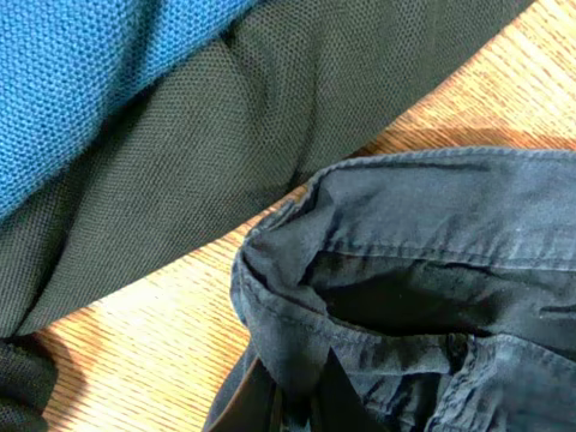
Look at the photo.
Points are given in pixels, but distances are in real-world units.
the spot at pixel column 190, row 306 to the spot at pixel column 281, row 337 dist - 2.0 inches
the spot at pixel column 190, row 306 camera depth - 4.8 inches
range to the spot at pixel column 258, row 21 - 3.0 inches
the spot at pixel column 537, row 237 camera distance - 4.7 inches
the spot at pixel column 271, row 399 depth (from camera) - 2.5 inches
the spot at pixel column 183, row 83 depth (from camera) - 3.1 inches
range to the spot at pixel column 305, row 389 - 2.8 inches
